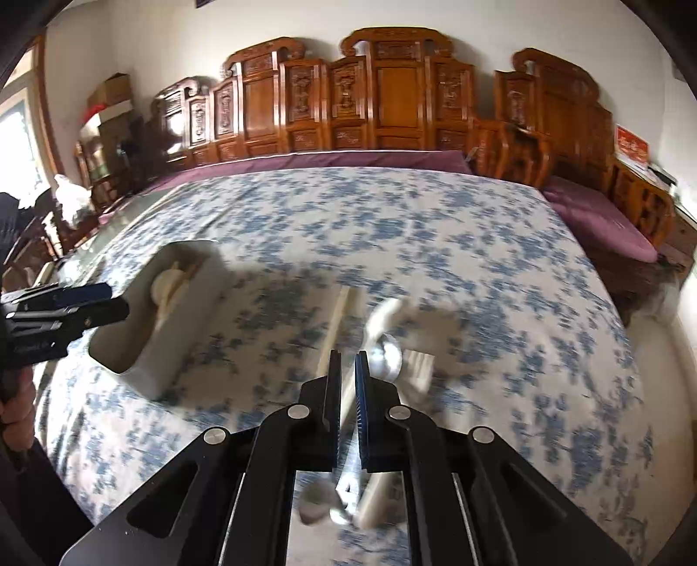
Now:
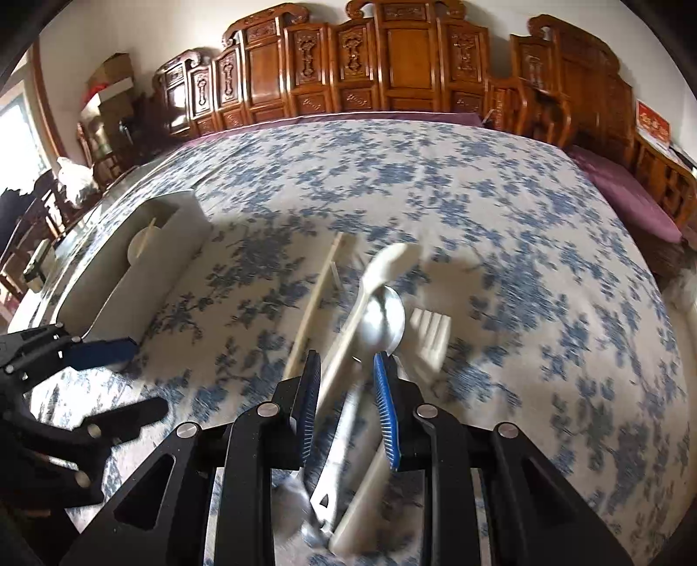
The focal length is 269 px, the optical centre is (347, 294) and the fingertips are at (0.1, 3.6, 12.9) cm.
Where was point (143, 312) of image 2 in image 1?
[179, 350]
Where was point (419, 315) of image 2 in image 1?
[409, 354]
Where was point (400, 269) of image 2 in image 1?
[395, 320]
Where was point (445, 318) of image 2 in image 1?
[429, 356]
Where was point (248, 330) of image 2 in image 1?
[277, 366]
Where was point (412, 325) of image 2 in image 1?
[404, 361]
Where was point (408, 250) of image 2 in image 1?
[402, 305]
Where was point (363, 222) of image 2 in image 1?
[363, 277]
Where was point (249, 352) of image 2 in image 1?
[281, 384]
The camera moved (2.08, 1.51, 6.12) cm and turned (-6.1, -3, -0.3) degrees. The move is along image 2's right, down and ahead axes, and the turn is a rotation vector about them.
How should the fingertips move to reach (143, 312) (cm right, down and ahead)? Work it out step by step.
In image 1: (179, 350)
Lens distortion: too large to triangulate
Depth by eye ≈ 19.2 cm
Right of the camera ≈ -18.4 cm
Down from the camera ≈ 1.7 cm
Offset = (right, down, depth) − fingertips = (-18.4, 1.7, 19.2) − (0.1, 3.6, 12.9) = (-18.5, -1.9, 6.3) cm
Between the fingers? no
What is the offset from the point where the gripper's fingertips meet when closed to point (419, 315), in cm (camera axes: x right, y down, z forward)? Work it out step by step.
In image 1: (409, 354)
Lens distortion: too large to triangulate
Depth by eye ≈ 15.4 cm
Right of the camera = (x − centre x) × depth / focal length = (419 − 347) × 15.4 / 269 = 4.1 cm
Down from the camera = (y − centre y) × depth / focal length = (315 − 294) × 15.4 / 269 = 1.2 cm
Offset = (right, down, depth) − fingertips = (4.1, 1.2, 15.4) − (0.1, 3.6, 12.9) = (4.0, -2.4, 2.5) cm
Between the fingers? no
